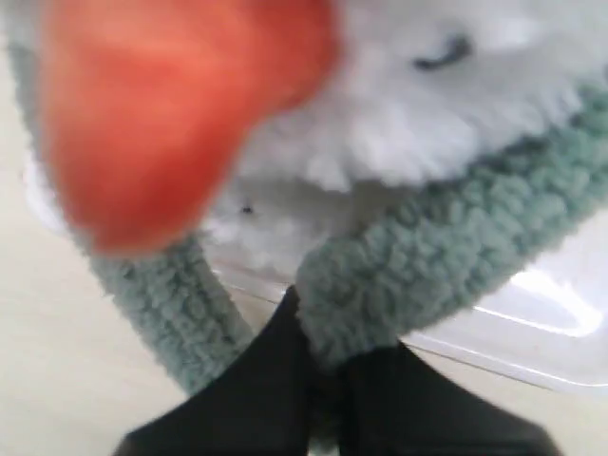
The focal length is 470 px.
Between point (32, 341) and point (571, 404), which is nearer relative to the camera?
point (571, 404)

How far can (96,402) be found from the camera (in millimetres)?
192

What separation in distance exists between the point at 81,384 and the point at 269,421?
167 mm

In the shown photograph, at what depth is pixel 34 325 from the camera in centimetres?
20.2

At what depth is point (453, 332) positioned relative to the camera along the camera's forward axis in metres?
0.18

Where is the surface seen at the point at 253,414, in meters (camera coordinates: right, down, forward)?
(-0.006, 0.027, 0.061)

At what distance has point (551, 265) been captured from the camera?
180 mm

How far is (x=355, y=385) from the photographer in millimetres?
71

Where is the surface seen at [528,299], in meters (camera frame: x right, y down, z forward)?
(0.085, 0.034, 0.178)

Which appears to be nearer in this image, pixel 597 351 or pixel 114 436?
pixel 597 351

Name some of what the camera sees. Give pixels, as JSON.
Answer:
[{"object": "scarf", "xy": [456, 218]}]

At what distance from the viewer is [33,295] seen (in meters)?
0.20

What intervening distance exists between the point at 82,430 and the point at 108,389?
0.062ft

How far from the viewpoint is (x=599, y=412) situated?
0.17 meters

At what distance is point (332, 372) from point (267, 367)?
1.6cm

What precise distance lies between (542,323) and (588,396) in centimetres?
2.9

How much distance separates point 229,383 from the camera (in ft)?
0.24

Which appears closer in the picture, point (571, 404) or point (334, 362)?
point (334, 362)
